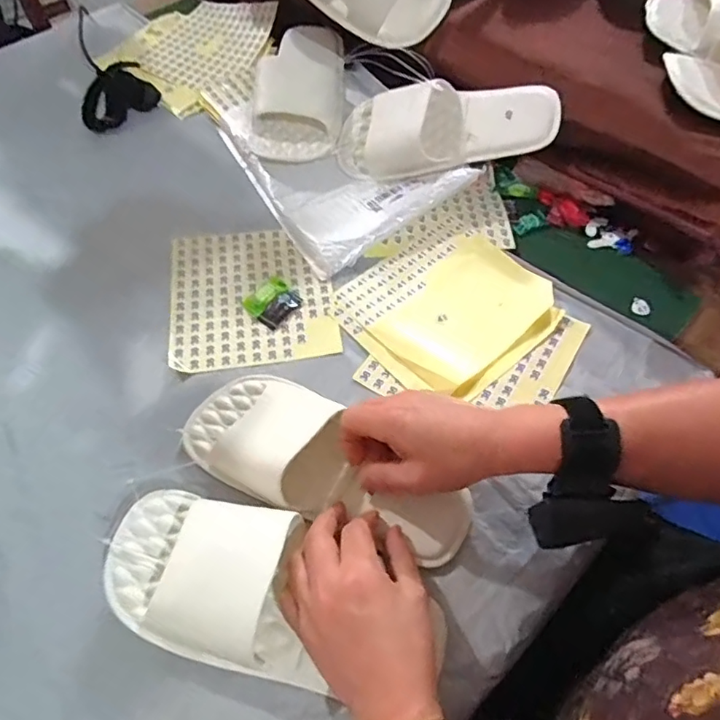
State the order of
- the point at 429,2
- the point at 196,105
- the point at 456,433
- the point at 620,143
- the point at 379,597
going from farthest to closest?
1. the point at 196,105
2. the point at 429,2
3. the point at 620,143
4. the point at 456,433
5. the point at 379,597

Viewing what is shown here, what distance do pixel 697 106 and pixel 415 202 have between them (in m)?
0.277

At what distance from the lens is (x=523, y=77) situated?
0.604m

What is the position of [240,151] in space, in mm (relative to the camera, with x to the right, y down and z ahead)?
(-141, -245, 654)

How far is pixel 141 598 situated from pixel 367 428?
19.1 centimetres

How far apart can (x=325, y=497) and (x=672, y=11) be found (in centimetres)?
63.6

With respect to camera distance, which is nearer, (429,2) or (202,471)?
(202,471)

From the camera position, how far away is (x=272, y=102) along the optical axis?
0.627 m

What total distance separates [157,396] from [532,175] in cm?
46.5

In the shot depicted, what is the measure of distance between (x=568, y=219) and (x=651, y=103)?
0.130 meters

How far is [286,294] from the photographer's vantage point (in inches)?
21.56

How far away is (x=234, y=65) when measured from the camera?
29.28 inches

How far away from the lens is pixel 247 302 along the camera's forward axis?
542 mm

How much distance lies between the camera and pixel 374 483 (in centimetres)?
41.0

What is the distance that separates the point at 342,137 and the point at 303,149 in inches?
2.18

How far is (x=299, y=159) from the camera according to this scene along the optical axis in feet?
2.013

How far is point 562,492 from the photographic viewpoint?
1.210ft

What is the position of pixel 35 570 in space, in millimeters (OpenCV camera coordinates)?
(-241, 157, 413)

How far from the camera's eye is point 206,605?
36.7 cm

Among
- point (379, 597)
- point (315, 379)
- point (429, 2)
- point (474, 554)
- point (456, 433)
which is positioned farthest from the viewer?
point (429, 2)

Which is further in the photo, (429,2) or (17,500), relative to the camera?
(429,2)

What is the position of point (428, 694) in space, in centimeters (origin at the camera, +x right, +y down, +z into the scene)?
(3.9, 19.1, 31.7)

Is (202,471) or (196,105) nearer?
(202,471)
